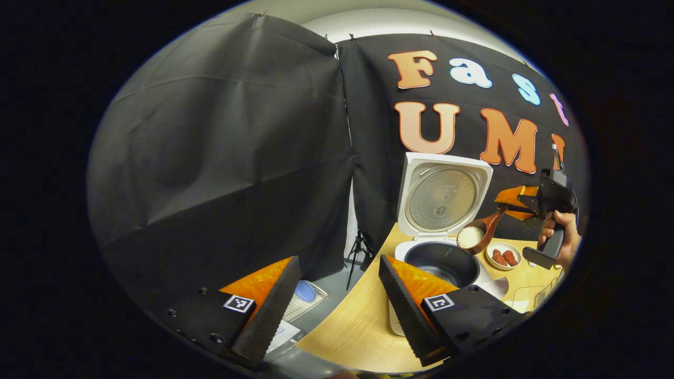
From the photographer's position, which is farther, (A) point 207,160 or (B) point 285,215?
(B) point 285,215

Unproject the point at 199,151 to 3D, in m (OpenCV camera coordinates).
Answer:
(-0.381, -0.125, 0.337)

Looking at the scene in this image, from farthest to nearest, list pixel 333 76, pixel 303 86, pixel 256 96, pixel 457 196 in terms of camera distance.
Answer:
pixel 333 76 > pixel 303 86 > pixel 256 96 > pixel 457 196

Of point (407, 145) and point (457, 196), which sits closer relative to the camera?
point (457, 196)

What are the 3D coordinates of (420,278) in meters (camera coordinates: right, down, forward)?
(0.062, 0.073, 0.096)

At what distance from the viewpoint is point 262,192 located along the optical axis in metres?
0.527

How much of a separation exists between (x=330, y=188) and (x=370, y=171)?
0.961 feet

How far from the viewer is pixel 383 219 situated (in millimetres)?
1042

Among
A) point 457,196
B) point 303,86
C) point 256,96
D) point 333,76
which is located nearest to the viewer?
point 457,196

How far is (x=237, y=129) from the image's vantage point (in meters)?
0.414

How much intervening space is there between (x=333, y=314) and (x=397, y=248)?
0.263 meters

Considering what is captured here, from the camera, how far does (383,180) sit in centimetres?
97.1

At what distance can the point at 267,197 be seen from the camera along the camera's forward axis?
0.549 m

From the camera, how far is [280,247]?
0.625 metres

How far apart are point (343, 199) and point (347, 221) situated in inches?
9.66

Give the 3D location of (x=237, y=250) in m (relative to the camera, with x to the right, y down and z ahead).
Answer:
(-0.338, 0.228, 0.465)

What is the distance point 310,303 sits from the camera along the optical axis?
85.6 cm

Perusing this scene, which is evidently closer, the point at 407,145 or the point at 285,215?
the point at 285,215

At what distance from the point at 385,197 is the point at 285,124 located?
73.9cm

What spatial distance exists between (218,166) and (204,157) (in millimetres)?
56

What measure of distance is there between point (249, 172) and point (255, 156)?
60mm

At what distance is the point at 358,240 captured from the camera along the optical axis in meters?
1.161

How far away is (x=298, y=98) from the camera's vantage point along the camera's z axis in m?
0.585
